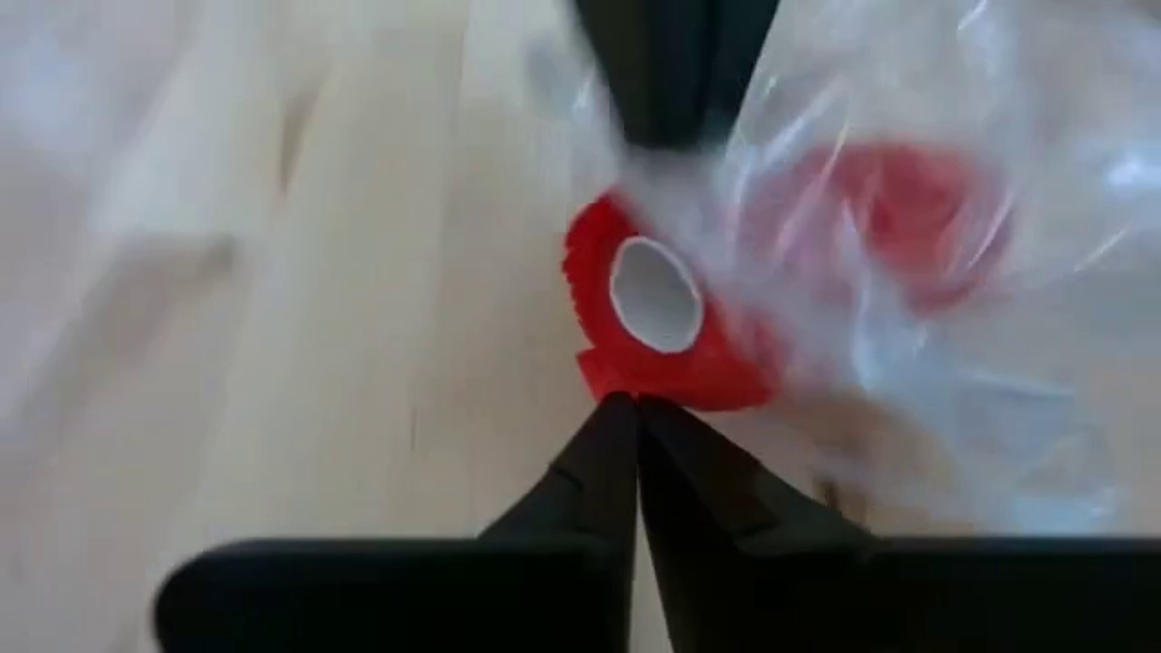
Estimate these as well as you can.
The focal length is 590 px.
In this image, the depth of the red roll near (663, 354) is roughly 10.9 cm.
The physical width of the red roll near (663, 354) comes out to 4.1 cm.
